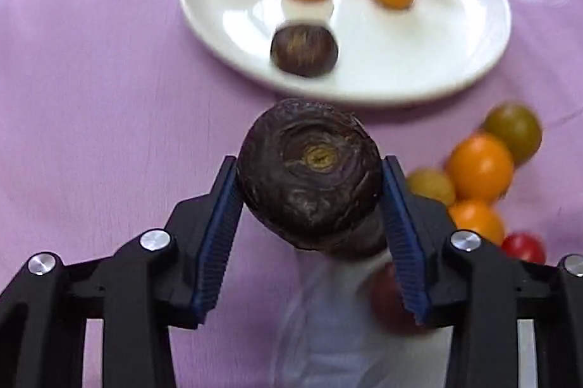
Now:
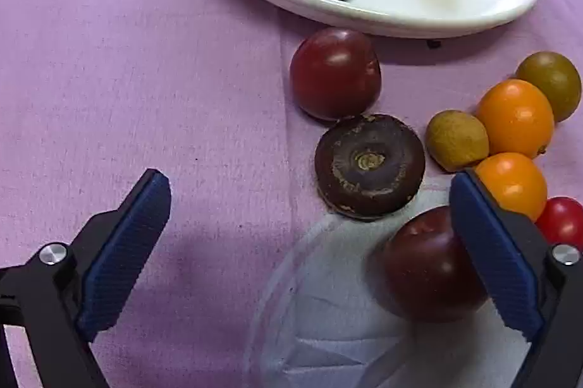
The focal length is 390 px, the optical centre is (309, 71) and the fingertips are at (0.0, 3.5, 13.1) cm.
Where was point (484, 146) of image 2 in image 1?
[451, 196]
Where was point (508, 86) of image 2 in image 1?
[474, 141]
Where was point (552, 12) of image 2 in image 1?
[523, 50]
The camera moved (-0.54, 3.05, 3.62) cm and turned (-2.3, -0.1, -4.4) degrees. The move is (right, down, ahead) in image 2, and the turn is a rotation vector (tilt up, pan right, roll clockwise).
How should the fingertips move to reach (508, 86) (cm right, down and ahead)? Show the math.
In image 1: (474, 141)
Lens distortion: too large to triangulate
Estimated depth ~ 15.9 cm
Right of the camera ~ 9.0 cm
Down from the camera ~ 0.7 cm
From the fingertips = (right, down, depth) - fingertips = (9.0, 0.7, 15.9) - (0.0, 3.5, 13.1) = (9.0, -2.8, 2.8) cm
Between the fingers? no
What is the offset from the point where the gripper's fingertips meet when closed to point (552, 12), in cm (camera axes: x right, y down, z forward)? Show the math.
In image 1: (523, 50)
Lens distortion: too large to triangulate
Estimated depth ~ 25.0 cm
Right of the camera ~ 18.3 cm
Down from the camera ~ -4.5 cm
From the fingertips = (right, down, depth) - fingertips = (18.3, -4.5, 25.0) - (0.0, 3.5, 13.1) = (18.3, -8.0, 11.9) cm
Between the fingers? no
